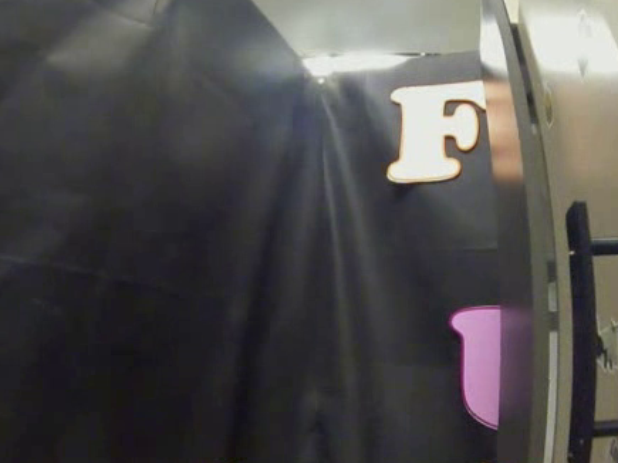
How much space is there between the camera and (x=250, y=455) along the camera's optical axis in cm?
70.2

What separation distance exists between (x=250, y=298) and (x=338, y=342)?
30.6 centimetres

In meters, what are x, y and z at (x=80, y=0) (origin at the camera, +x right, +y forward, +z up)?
(-0.276, 0.419, 0.311)

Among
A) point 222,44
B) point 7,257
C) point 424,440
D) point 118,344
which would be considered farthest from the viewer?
point 424,440

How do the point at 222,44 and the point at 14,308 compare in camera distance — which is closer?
the point at 14,308

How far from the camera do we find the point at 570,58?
0.257 meters

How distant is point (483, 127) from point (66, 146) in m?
0.879

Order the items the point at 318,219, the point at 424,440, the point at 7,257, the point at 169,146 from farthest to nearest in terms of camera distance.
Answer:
the point at 318,219
the point at 424,440
the point at 169,146
the point at 7,257

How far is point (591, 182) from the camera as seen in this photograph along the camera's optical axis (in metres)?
0.247

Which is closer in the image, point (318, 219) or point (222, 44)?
point (222, 44)

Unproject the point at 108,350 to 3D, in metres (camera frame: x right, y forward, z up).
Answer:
(-0.230, 0.462, -0.146)

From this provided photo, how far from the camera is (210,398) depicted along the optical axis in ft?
2.060

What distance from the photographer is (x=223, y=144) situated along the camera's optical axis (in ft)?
2.360

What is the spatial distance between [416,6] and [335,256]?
2.549 ft

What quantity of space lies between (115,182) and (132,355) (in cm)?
23.1

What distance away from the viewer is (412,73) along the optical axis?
1092mm

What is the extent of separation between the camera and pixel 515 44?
1.438 feet

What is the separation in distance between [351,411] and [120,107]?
2.688 feet

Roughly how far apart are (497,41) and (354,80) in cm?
72.5

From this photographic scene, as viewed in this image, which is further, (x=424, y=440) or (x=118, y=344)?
(x=424, y=440)

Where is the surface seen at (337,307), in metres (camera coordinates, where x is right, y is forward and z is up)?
(0.063, 1.007, -0.194)

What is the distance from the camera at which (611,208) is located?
0.691 feet

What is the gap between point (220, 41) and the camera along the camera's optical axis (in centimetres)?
70.8
